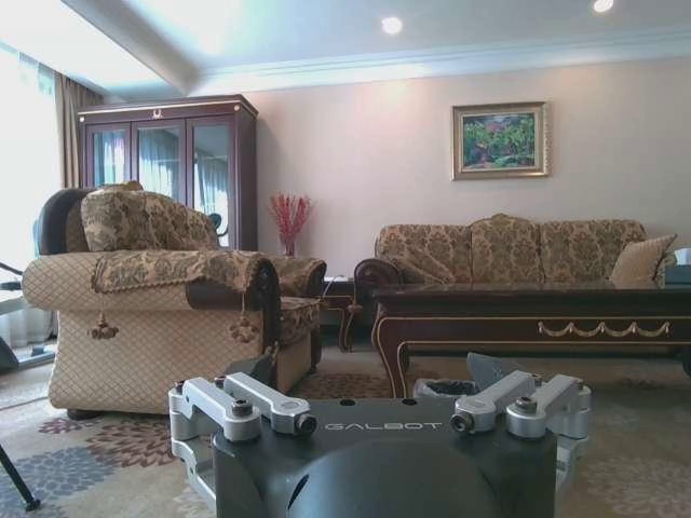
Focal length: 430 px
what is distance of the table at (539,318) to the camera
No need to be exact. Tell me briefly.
It's 5 ft away.
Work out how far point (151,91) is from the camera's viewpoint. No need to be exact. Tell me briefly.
The depth is 13 ft.
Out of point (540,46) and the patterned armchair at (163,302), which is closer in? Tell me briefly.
That's the patterned armchair at (163,302).
